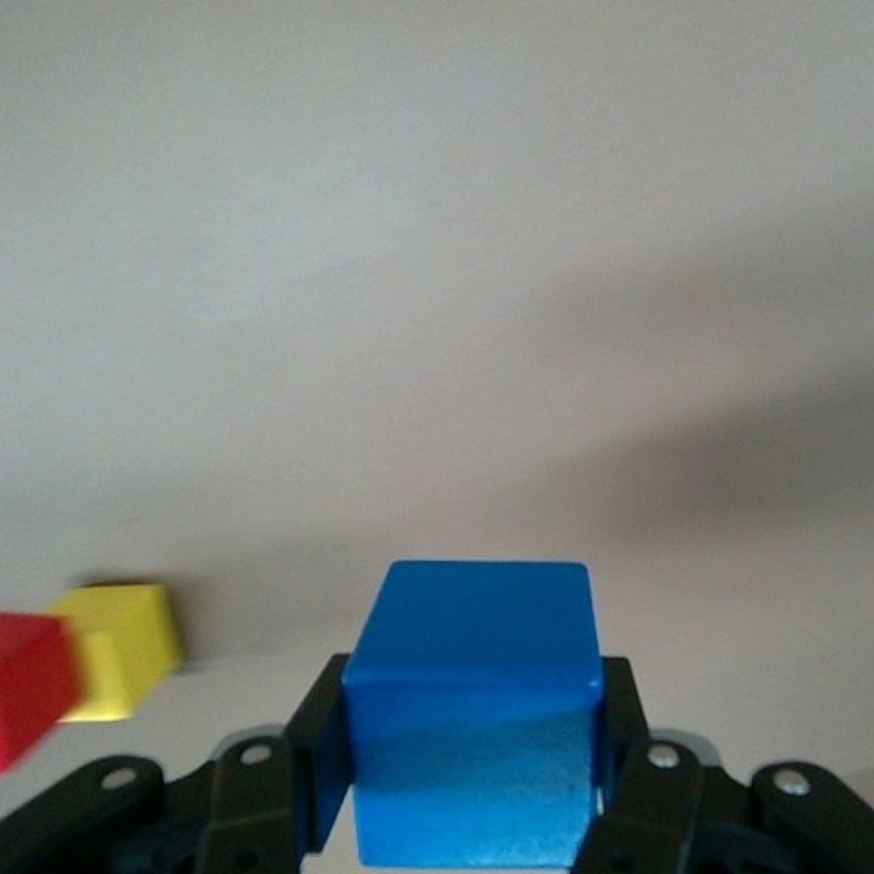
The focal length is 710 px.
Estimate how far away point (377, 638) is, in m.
0.146
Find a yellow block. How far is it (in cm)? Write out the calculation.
Position in the image: (119, 623)
Opposite edges: (105, 585), (128, 716)
Apparent span = √((128 − 105)² + (716 − 585)²) = 133 px
Real span ≈ 7.0 cm
Distance from the camera = focal length × real span ÷ apparent span = 710 × 7.0 ÷ 133 = 37.4 cm
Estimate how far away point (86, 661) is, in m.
0.333
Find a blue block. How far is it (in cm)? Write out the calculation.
Position in the image: (476, 669)
Opposite edges: (348, 713), (596, 713)
Apparent span = 596 − 348 = 248 px
Real span ≈ 4.8 cm
Distance from the camera = focal length × real span ÷ apparent span = 710 × 4.8 ÷ 248 = 13.7 cm
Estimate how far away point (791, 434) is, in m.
0.329
